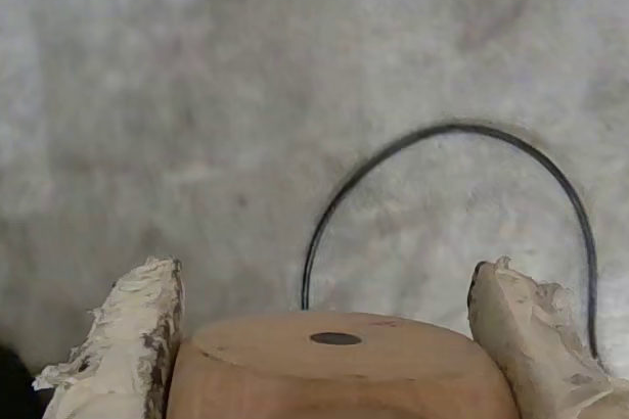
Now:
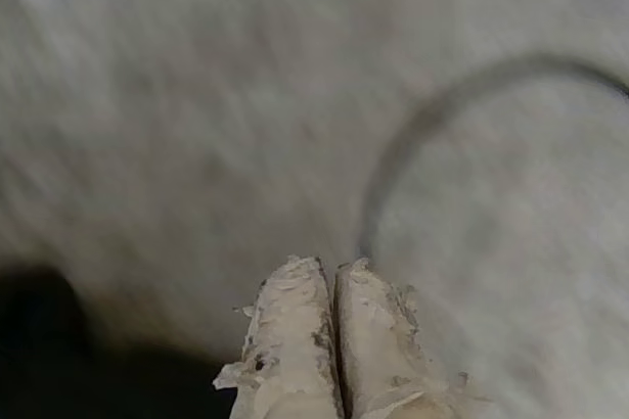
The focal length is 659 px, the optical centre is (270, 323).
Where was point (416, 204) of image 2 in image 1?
[348, 260]
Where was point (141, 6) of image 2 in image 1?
[73, 95]
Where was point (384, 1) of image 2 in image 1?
[299, 79]
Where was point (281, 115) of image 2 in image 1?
[214, 187]
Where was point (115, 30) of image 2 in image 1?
[49, 118]
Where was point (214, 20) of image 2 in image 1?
[143, 104]
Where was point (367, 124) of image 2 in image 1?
[295, 189]
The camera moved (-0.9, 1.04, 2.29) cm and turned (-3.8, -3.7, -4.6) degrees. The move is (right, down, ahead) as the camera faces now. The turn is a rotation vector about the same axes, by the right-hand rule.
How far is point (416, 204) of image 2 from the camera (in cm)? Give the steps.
Match in image 1: (348, 260)
Lens distortion: small
Corrected for the turn = (348, 260) rotated by (3.8, 3.7, 4.6) degrees = (399, 223)
Parallax in y = 223 - 204 = 19 px
Pixels from centre = 223 - 323 = -100 px
Depth = (focal length * move down - pixels from centre * move ahead) / parallax = (659 * 1.04 - (-100) * 2.29) / 19 = (685.36 - (-229)) / 19 = 914.36 / 19 = 48.1 cm
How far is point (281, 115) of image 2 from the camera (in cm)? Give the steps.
Match in image 1: (214, 187)
Lens distortion: small
Corrected for the turn = (214, 187) rotated by (3.8, 3.7, 4.6) degrees = (269, 139)
Parallax in y = 139 - 115 = 24 px
Pixels from centre = 139 - 323 = -184 px
Depth = (focal length * move down - pixels from centre * move ahead) / parallax = (659 * 1.04 - (-184) * 2.29) / 24 = (685.36 - (-421.36)) / 24 = 1106.72 / 24 = 46.1 cm
